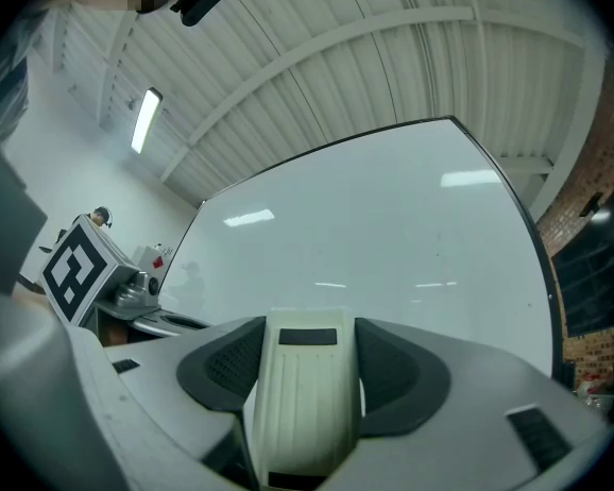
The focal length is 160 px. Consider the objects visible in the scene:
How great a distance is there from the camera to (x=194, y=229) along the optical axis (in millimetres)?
627

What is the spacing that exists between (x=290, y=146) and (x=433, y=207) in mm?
1621

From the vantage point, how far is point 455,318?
0.427 feet

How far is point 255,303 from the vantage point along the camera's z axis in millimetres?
278

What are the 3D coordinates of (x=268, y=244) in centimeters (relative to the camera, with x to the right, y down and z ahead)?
(-8.1, -0.1, 33.2)

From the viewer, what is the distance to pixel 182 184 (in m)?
2.232

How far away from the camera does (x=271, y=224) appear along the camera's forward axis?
0.358 meters

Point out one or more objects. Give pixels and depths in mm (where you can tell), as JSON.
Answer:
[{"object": "eraser", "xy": [303, 401]}, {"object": "whiteboard", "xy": [402, 236], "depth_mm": 205}]

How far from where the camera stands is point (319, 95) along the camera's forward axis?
38.32 inches

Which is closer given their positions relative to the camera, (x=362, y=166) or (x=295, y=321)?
(x=295, y=321)

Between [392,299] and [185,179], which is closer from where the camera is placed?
[392,299]

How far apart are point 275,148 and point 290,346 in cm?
181.0

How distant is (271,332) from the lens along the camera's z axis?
0.085m

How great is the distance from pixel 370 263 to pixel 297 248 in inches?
5.13

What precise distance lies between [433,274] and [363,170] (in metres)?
0.236

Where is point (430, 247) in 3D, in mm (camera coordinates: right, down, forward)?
(163, 3, 178)

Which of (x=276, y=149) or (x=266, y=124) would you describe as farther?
(x=276, y=149)

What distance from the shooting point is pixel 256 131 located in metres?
1.354
